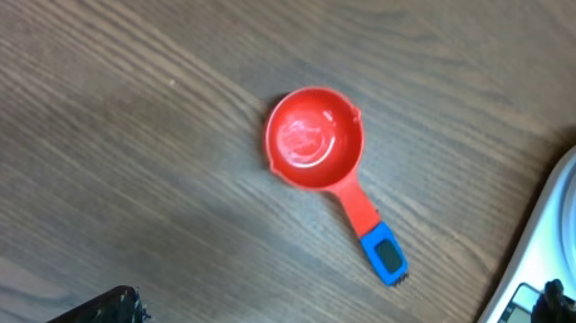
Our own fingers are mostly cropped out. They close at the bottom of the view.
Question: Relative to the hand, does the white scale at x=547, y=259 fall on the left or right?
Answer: Right.

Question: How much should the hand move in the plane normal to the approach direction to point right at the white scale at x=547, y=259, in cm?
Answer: 15.8 centimetres to the right, then 13.0 centimetres down.

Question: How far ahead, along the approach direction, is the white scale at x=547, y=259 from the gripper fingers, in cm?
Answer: About 17.9 centimetres.

